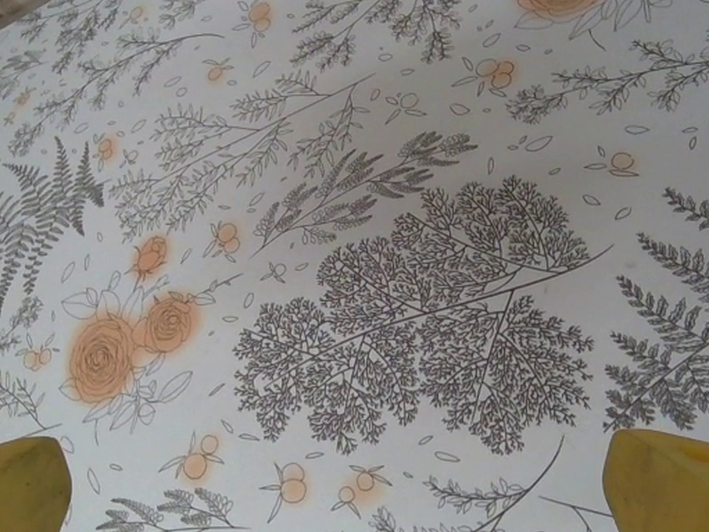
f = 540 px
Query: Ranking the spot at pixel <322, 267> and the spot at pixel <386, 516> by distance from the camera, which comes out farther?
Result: the spot at pixel <322, 267>
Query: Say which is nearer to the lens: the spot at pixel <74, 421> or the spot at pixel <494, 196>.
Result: the spot at pixel <494, 196>
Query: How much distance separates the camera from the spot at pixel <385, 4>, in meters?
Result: 0.272 meters
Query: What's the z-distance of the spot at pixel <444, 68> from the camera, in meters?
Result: 0.251 meters
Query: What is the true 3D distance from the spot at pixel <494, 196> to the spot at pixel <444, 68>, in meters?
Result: 0.069 meters
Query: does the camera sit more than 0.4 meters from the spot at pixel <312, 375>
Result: no
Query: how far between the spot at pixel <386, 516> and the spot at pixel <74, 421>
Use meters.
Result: 0.161 meters
